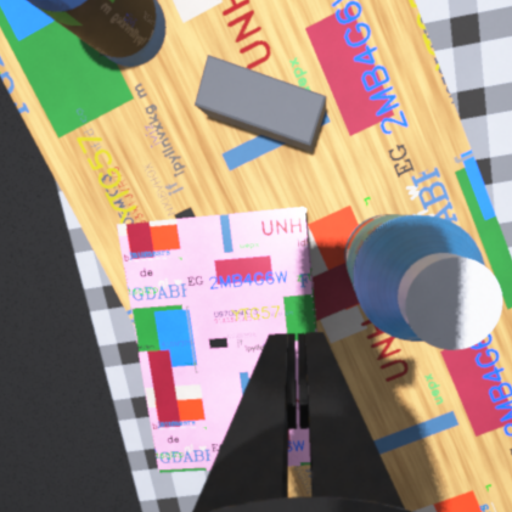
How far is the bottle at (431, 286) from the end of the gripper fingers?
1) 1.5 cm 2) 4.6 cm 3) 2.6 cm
2
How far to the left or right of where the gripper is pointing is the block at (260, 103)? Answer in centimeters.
left: 1.8 cm
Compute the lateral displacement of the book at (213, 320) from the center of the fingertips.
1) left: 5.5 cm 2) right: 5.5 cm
1
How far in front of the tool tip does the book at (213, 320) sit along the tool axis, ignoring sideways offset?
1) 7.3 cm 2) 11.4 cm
2
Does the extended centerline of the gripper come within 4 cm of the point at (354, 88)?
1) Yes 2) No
2
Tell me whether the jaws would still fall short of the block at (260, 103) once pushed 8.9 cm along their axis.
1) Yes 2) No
1
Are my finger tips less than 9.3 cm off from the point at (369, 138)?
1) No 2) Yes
1
